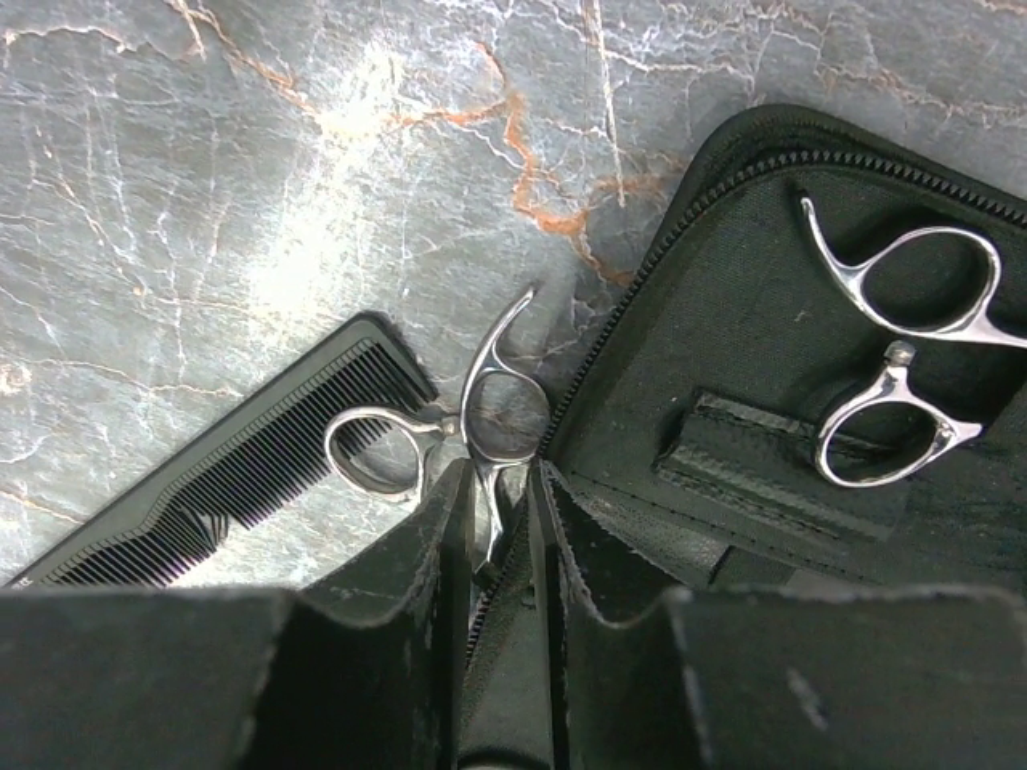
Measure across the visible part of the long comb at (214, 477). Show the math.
Real span ≈ 2.7 cm
Endpoints: (191, 442), (247, 526)
Span in the image = √((247 - 191)² + (526 - 442)²) = 101 px
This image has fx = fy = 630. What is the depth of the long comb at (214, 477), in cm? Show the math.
Depth = focal length × real span / span in the image = 630 × 2.7 / 101 = 16.8 cm
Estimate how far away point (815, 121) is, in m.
0.11
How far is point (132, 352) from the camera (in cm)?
15.1
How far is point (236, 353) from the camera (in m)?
0.15
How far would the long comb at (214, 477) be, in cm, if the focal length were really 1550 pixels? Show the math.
Depth = focal length × real span / span in the image = 1550 × 2.7 / 101 = 41.4 cm
